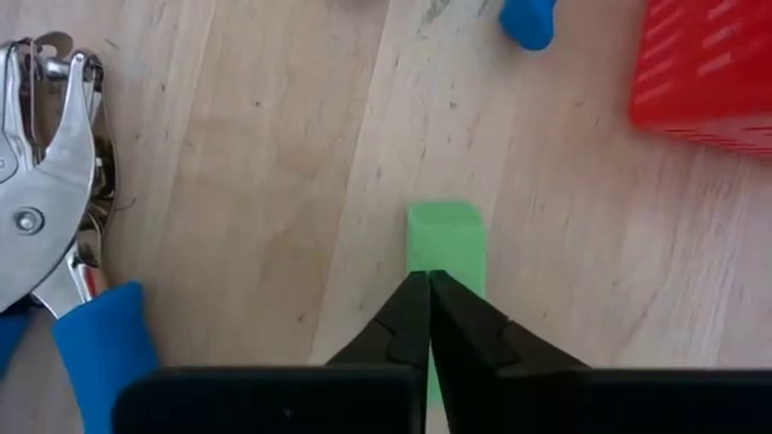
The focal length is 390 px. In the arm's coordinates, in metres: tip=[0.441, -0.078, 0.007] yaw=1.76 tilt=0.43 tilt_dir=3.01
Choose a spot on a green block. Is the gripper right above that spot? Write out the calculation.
Green block: at (446, 238)
Going straight down, the gripper lands at: (424, 283)
Gap right in the picture ≈ 0.002 m
Gap up in the picture ≈ 0.013 m
Picture right, in the arm's axes = (cos(yaw), sin(yaw)) = (cos(1.76), sin(1.76)) = (-0.188, 0.982)
Picture up, in the arm's axes = (-sin(yaw), cos(yaw)) = (-0.982, -0.188)
Move = gap right * picture right + gap up * picture up = 0.002 * (-0.188, 0.982) + 0.013 * (-0.982, -0.188) = (-0.013, 0.000) m
Goal = tip + move = (0.441, -0.078) + (-0.013, 0.000) = (0.428, -0.078) m
Distance to move = sqrt((-0.013)^2 + 0.000^2) = 0.013 m
Lined up (within 0.02 m)? 0.013 < 0.02, so yes
